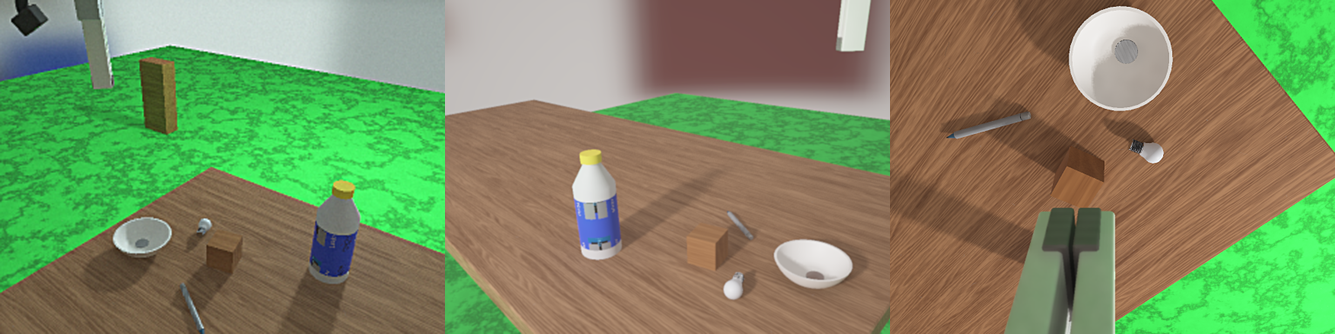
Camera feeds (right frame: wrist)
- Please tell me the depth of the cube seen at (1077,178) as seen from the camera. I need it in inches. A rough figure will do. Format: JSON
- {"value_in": 15}
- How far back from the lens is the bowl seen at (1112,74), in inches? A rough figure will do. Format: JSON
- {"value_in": 14}
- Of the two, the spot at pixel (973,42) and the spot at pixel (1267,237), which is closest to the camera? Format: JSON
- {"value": "spot at pixel (973,42)"}
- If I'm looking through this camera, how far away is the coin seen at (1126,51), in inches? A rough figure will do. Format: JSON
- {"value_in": 14}
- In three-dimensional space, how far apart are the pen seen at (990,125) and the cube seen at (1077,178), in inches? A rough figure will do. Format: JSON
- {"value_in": 4}
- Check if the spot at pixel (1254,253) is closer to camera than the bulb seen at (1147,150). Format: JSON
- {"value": false}
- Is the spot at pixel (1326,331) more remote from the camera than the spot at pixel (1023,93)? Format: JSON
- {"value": true}
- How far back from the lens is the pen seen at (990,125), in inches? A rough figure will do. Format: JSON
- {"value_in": 15}
